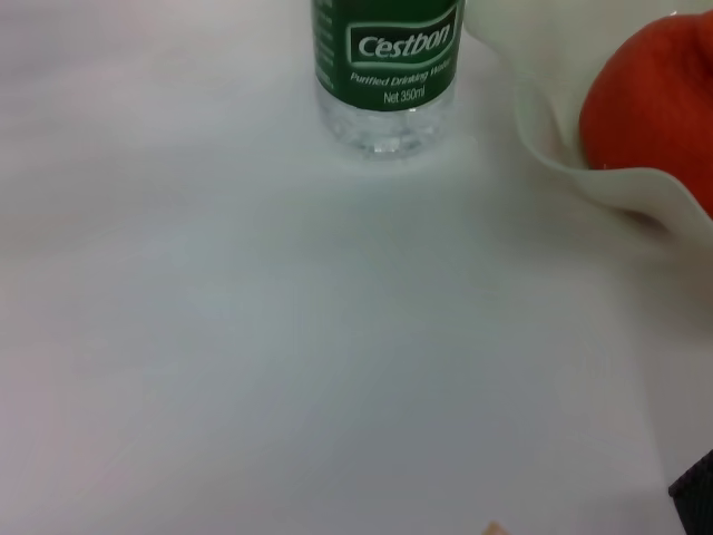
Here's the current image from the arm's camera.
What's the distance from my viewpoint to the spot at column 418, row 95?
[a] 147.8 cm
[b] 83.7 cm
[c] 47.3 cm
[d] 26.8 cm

[d]

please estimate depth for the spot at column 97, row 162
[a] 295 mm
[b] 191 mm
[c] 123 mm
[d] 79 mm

[a]

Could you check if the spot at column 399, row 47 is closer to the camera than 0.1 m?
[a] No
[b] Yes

[a]

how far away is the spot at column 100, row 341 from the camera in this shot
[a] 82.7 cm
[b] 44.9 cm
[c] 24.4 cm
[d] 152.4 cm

[c]

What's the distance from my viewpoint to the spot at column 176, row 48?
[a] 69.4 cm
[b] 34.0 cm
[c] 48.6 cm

[b]

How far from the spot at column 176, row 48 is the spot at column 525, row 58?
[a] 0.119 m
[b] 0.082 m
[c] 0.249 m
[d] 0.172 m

[d]

